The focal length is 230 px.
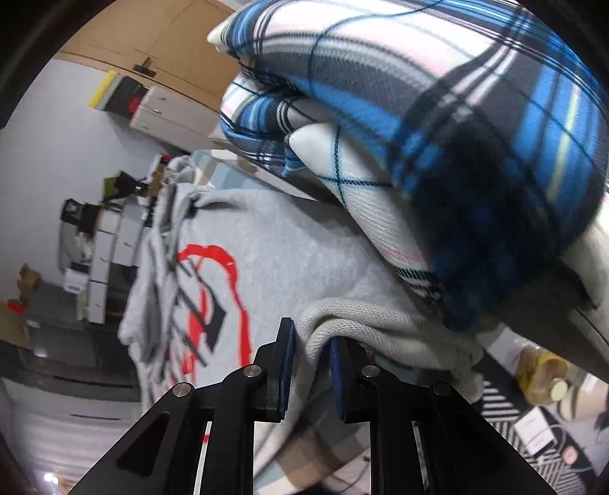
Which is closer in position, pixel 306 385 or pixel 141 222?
pixel 306 385

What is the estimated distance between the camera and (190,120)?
1043 mm

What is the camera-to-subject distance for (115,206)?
115.0 centimetres

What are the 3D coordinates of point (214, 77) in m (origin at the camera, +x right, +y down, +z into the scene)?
(-0.756, -1.432, 1.265)

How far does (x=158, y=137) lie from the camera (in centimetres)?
98.7

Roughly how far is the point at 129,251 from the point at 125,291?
72.5 cm

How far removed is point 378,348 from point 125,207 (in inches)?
69.73

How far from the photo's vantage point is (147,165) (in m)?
1.366

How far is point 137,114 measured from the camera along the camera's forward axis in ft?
2.713

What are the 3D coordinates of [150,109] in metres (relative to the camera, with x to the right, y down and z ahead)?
(-0.904, -0.858, 0.854)

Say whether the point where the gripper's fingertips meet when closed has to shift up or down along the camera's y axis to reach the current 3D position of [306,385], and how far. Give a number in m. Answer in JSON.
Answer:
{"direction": "down", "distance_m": 0.024}

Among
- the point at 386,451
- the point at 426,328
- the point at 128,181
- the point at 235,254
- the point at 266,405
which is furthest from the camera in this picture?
the point at 128,181

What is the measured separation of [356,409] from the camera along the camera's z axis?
61mm

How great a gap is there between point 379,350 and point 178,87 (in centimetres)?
199.3

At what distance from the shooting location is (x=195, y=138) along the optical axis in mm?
1122

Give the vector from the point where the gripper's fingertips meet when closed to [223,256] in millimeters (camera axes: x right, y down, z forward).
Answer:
(-82, -42, 76)

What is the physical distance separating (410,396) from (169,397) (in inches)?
3.22

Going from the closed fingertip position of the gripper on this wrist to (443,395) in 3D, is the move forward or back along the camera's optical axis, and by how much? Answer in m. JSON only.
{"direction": "back", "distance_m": 0.071}

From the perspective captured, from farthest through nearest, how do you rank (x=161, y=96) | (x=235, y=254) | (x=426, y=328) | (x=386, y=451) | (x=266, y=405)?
(x=161, y=96) → (x=235, y=254) → (x=426, y=328) → (x=266, y=405) → (x=386, y=451)

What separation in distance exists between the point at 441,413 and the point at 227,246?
0.200 m

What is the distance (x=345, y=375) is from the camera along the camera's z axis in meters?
0.076

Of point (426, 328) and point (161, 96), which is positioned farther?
point (161, 96)

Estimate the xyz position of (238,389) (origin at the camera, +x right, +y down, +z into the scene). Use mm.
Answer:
(-24, 41, 66)

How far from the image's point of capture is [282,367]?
0.081 meters

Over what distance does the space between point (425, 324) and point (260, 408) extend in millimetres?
71

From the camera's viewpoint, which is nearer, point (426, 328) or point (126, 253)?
point (426, 328)

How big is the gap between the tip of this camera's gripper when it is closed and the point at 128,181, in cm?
173.0
